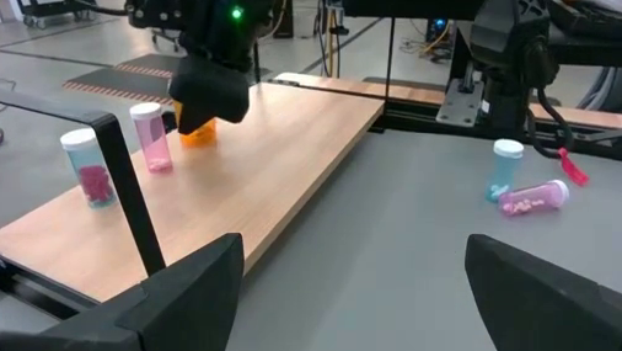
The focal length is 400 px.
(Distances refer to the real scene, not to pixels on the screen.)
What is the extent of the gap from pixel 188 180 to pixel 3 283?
164 mm

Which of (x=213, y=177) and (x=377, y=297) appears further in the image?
(x=213, y=177)

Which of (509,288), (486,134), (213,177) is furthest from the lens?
(486,134)

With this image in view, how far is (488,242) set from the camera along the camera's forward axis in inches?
3.81

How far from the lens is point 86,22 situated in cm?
525.1

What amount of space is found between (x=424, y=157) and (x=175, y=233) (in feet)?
0.998

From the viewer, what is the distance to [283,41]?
401.1 centimetres

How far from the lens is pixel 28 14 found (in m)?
4.814

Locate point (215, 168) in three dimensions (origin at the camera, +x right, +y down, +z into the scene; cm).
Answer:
(-9.1, -0.7, 38.5)

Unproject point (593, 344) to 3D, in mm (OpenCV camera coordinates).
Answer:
(46, 27, 62)

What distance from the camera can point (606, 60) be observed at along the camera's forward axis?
751mm

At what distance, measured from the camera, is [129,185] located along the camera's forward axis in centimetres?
17.2

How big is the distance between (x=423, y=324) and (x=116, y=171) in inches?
8.84

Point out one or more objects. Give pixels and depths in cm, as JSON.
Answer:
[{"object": "pink bottle", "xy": [153, 137], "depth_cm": 36.6}]

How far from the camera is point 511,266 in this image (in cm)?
8.4

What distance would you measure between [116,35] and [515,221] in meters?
5.205

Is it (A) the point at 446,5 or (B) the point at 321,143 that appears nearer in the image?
(B) the point at 321,143

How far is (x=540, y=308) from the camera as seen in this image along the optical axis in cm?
7.5
